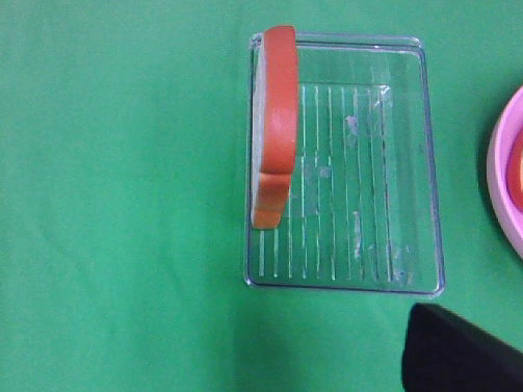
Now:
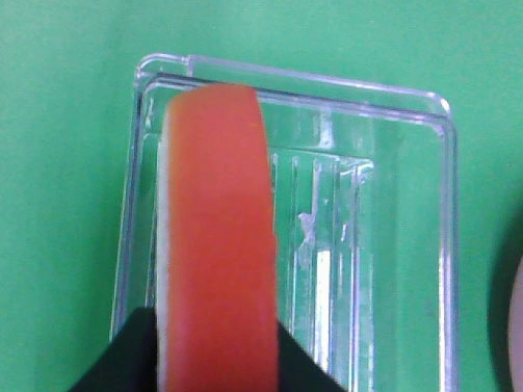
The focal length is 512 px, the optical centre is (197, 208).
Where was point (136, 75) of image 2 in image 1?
[246, 52]
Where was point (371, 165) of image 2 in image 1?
[389, 88]
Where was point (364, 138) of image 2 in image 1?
[380, 70]
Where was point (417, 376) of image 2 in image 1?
[423, 197]
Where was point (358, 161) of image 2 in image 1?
[381, 87]
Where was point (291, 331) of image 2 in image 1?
[346, 182]
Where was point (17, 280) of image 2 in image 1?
[192, 158]
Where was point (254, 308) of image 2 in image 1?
moved
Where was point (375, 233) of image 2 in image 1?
[395, 126]
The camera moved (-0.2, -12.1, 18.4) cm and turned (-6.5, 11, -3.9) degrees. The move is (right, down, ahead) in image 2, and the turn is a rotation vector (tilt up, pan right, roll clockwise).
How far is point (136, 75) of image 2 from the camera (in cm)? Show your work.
Same point in image 1: (246, 52)
Lens distortion: small
With the camera's turn undone = (246, 52) rotated by (6.5, -11, 3.9) degrees = (160, -13)
Parallax in y = -13 - 75 = -88 px
Pixels from centre = -13 - 208 = -221 px
Depth = (focal length · move down - pixels from centre · move ahead) / parallax = (512 · (-12.1) - (-221) · 18.4) / (-88) = (-6195.2 - (-4066.4)) / (-88) = -2128.8 / (-88) = 24.2 cm
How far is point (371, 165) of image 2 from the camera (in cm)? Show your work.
Same point in image 1: (389, 88)
Lens distortion: small
With the camera's turn undone = (389, 88) rotated by (6.5, -11, 3.9) degrees = (297, 43)
Parallax in y = 43 - 165 = -122 px
Pixels from centre = 43 - 208 = -165 px
Depth = (focal length · move down - pixels from centre · move ahead) / parallax = (512 · (-12.1) - (-165) · 18.4) / (-122) = (-6195.2 - (-3036)) / (-122) = -3159.2 / (-122) = 25.9 cm
